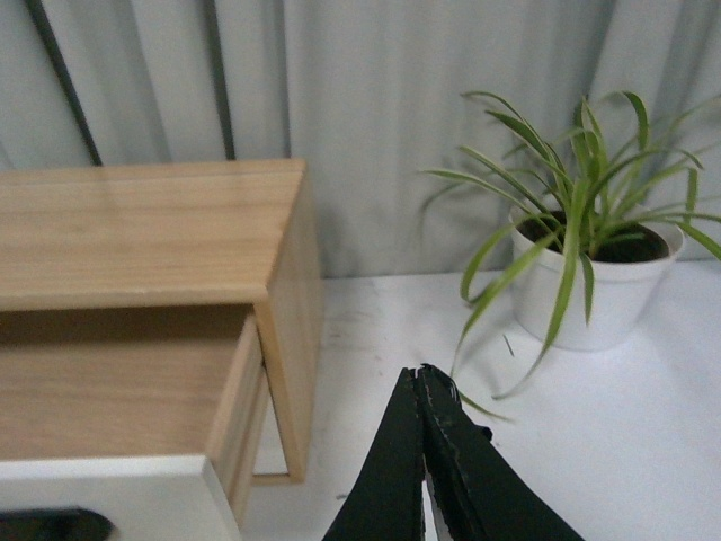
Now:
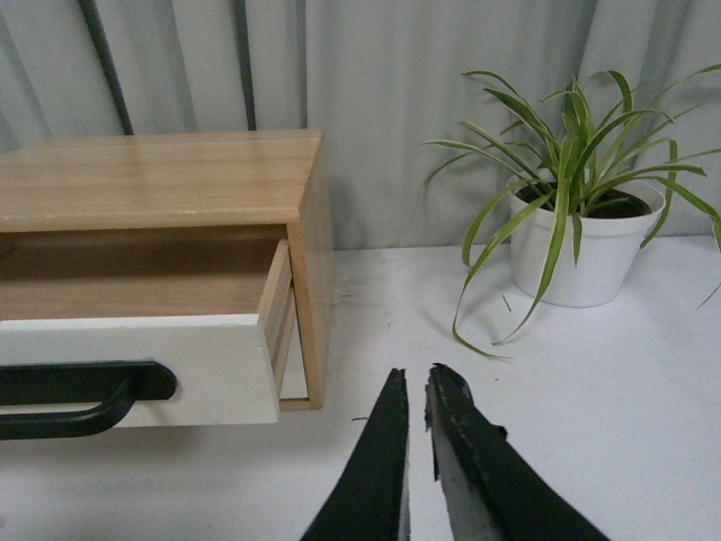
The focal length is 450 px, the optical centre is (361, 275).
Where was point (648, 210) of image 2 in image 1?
[664, 248]
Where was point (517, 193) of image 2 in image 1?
[521, 226]
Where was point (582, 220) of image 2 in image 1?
[593, 264]
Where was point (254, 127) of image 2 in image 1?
[231, 154]
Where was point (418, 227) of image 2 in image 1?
[413, 254]
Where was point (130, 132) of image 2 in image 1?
[96, 160]
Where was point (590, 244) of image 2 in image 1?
[602, 288]
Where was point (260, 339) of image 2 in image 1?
[208, 485]
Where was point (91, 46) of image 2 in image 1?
[48, 66]
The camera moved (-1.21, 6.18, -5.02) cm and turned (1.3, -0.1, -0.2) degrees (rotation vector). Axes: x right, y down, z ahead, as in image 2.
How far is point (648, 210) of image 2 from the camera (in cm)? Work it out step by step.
Match in image 1: (664, 248)
Lens distortion: small
Corrected for the turn = (664, 248) rotated by (-1.3, 0.1, 0.2) degrees = (665, 259)
Parallax in y = 259 − 210 = 49 px
Pixels from centre = 259 − 275 = -16 px
Depth = (focal length × move down − pixels from centre × move ahead) ÷ parallax = (450 × 6.18 − (-16) × (-5.02)) ÷ 49 = (2781 − 80.32) ÷ 49 = 2700.68 ÷ 49 = 55.1 cm
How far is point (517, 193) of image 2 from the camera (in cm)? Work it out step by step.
Match in image 1: (521, 226)
Lens distortion: small
Corrected for the turn = (521, 226) rotated by (-1.3, 0.1, 0.2) degrees = (522, 237)
Parallax in y = 237 − 193 = 44 px
Pixels from centre = 237 − 275 = -38 px
Depth = (focal length × move down − pixels from centre × move ahead) ÷ parallax = (450 × 6.18 − (-38) × (-5.02)) ÷ 44 = (2781 − 190.76) ÷ 44 = 2590.24 ÷ 44 = 58.9 cm
